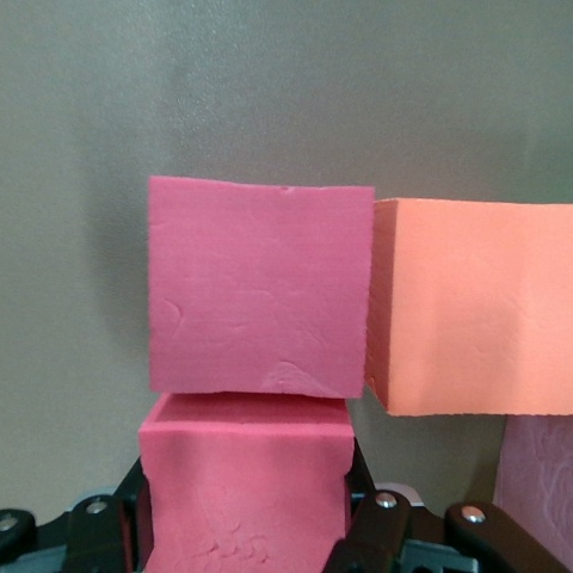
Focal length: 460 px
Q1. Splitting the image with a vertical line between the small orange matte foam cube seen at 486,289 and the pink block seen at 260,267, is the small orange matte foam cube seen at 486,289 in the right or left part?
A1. right

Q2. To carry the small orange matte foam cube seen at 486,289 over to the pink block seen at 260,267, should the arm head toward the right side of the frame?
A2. no

